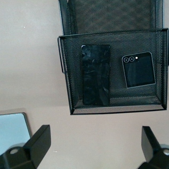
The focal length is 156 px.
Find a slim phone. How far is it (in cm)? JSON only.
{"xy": [96, 74], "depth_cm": 38.6}
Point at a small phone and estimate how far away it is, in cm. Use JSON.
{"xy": [139, 70], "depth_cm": 37.6}
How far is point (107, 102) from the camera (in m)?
0.403
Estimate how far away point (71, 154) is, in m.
0.613
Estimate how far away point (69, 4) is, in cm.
44.3
